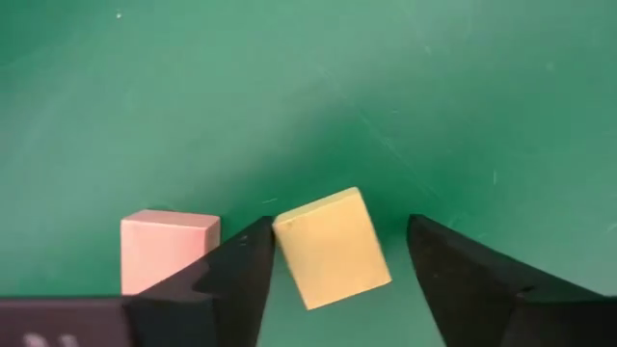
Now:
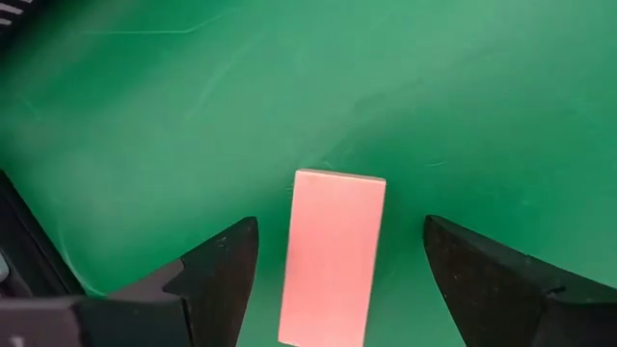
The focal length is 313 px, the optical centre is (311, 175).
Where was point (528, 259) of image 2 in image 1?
on the gripper
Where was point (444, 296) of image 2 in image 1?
on the gripper
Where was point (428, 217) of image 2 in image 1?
on the gripper
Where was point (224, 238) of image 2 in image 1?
on the gripper
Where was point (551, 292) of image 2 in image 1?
on the gripper
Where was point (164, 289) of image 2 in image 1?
on the gripper
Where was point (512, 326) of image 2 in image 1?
on the gripper
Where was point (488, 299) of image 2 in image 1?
on the gripper
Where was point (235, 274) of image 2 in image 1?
on the gripper
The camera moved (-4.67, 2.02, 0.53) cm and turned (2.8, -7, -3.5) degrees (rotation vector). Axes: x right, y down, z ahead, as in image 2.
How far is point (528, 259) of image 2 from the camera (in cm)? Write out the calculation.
Match in image 1: it moves with the camera, so can't triangulate
Depth ≈ 7.0 cm
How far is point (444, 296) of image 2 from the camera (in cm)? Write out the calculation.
Match in image 1: it moves with the camera, so can't triangulate
Depth ≈ 9.2 cm
